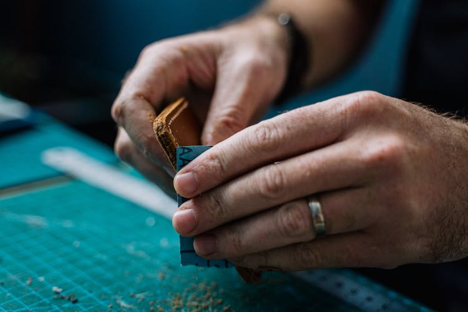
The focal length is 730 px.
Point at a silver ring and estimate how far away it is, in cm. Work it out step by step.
Location: (316, 215)
Edges: (312, 195), (321, 235)
Apparent span = √((321 - 312)² + (235 - 195)²) = 41 px
Physical span ≈ 2.0 cm
Distance from the camera = focal length · physical span / apparent span = 730 · 2.0 / 41 = 35.6 cm
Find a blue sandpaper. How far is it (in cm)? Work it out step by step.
Location: (188, 241)
Edges: (185, 146), (199, 265)
Apparent span = √((199 - 185)² + (265 - 146)²) = 120 px
Physical span ≈ 6.4 cm
Distance from the camera = focal length · physical span / apparent span = 730 · 6.4 / 120 = 38.9 cm
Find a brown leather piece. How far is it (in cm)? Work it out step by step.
Location: (185, 135)
Edges: (166, 106), (251, 282)
Apparent span = √((251 - 166)² + (282 - 106)²) = 195 px
Physical span ≈ 10.9 cm
Distance from the camera = focal length · physical span / apparent span = 730 · 10.9 / 195 = 40.8 cm
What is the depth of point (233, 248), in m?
0.372
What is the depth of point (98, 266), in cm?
45.5
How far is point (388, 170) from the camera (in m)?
0.345
